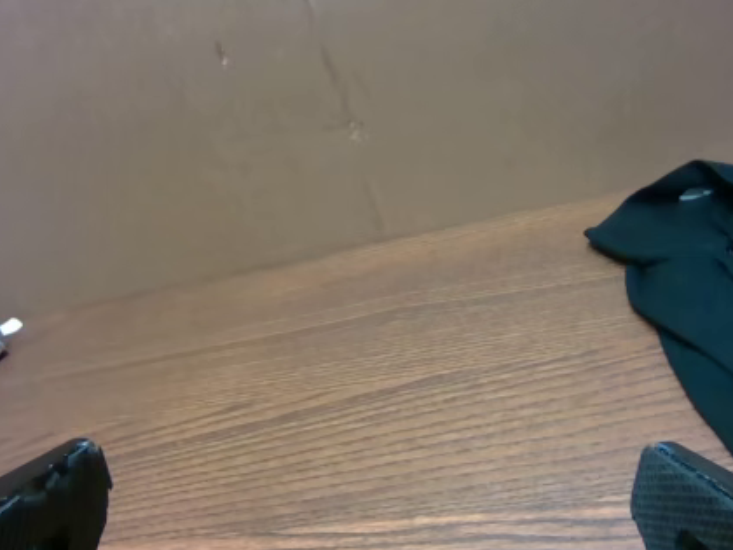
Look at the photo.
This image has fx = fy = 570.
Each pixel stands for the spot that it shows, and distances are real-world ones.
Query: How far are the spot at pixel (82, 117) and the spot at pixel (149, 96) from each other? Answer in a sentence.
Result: It comes to 0.082 metres.
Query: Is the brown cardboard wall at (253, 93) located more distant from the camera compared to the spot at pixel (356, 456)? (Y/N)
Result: Y
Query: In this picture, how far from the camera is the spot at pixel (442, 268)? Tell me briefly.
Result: 0.550 metres from the camera.
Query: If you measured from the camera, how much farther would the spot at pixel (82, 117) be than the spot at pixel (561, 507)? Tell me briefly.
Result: By about 0.313 metres.
